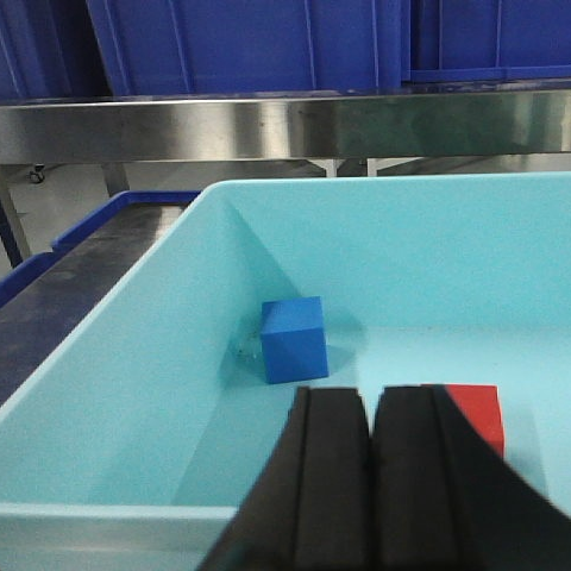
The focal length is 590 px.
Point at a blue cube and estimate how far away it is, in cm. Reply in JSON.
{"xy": [294, 339], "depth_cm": 31.8}
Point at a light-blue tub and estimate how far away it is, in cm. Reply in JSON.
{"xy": [118, 356], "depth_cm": 22.9}
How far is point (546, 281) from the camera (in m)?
0.355
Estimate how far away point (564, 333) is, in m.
0.359
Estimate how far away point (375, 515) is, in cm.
7.7
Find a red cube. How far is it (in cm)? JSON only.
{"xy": [482, 413], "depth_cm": 25.0}
